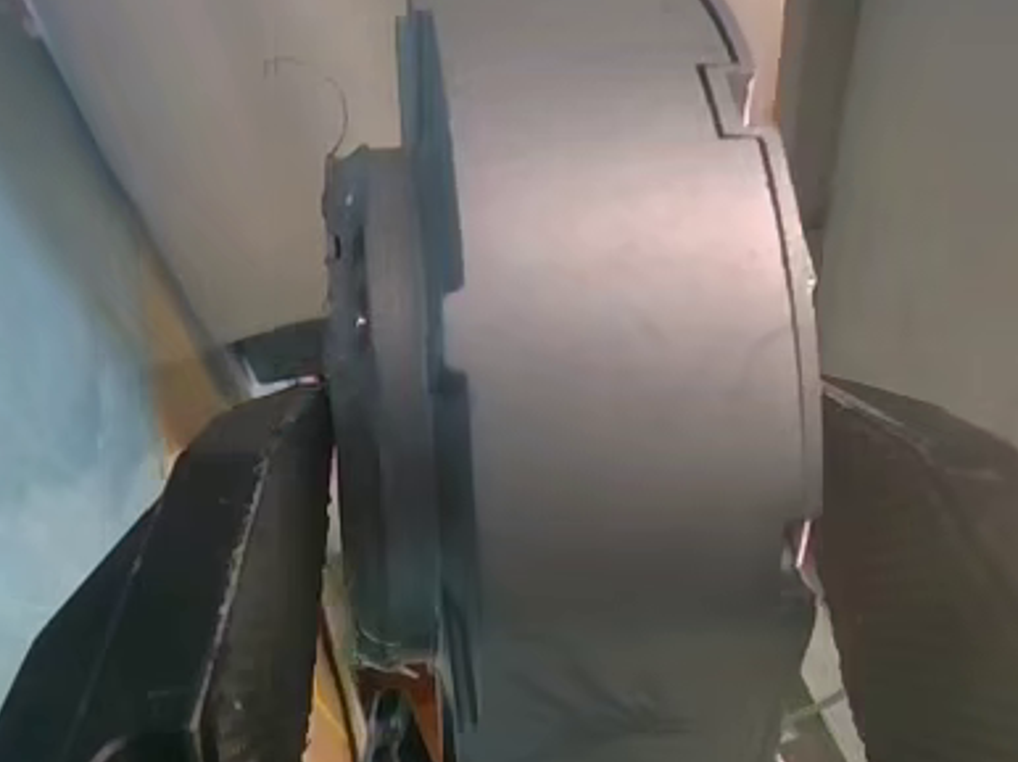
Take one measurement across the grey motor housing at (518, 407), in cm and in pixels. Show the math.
True size ≈ 4.3 cm
Edge pixels: (336, 419), (817, 388)
Size in the image = √((817 − 336)² + (419 − 388)²) = 482 px
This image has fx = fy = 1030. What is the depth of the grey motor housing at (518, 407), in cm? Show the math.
Distance from the camera = focal length × true size / size in the image = 1030 × 4.3 / 482 = 9.2 cm
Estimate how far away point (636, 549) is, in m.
0.09
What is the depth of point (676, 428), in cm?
8.4
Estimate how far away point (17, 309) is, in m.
0.41
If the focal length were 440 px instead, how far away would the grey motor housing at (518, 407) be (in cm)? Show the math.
Distance from the camera = focal length × true size / size in the image = 440 × 4.3 / 482 = 3.9 cm
